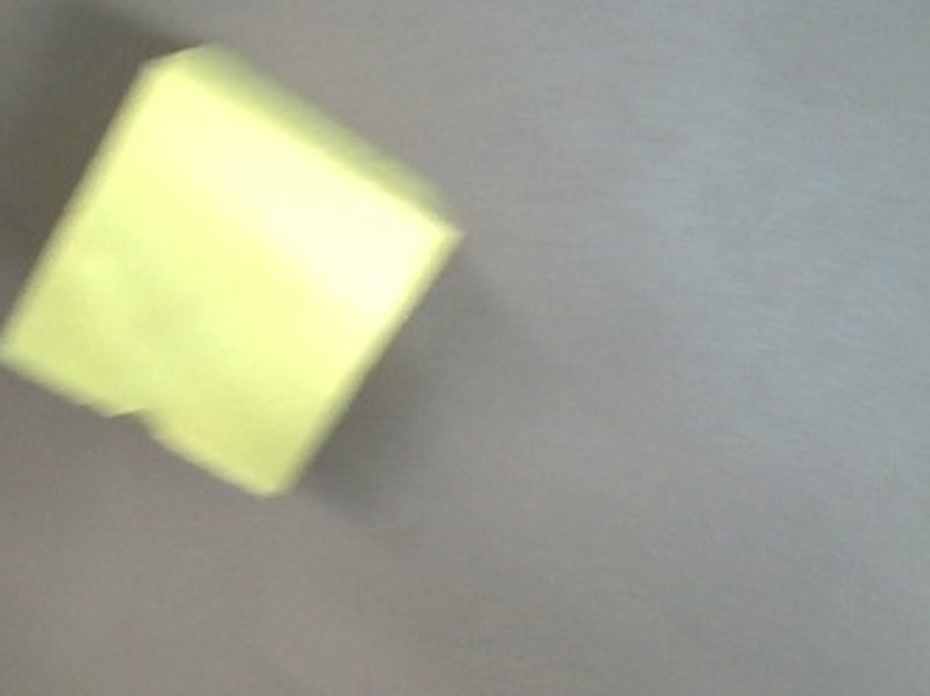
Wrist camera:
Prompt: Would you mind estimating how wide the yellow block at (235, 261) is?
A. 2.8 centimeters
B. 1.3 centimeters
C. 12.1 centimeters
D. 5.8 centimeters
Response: D

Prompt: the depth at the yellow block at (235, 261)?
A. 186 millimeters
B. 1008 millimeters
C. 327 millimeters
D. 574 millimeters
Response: A

